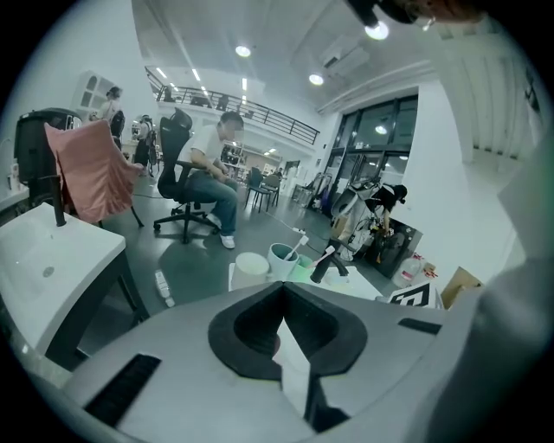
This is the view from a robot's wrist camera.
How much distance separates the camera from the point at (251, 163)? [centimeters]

548.6 cm.

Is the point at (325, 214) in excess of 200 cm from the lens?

Yes.

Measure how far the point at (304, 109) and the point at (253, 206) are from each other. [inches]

210.6 in.

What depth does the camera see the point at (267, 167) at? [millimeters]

5737 mm.

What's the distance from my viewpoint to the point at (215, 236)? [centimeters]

130.3 cm.

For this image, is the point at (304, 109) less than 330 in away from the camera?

Yes.

